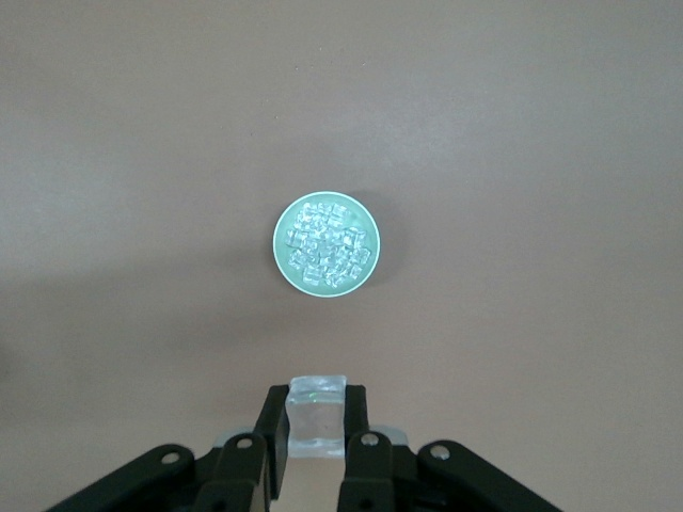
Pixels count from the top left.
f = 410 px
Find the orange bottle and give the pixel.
not in this picture
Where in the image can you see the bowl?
x=326, y=243
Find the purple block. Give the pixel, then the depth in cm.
not in view
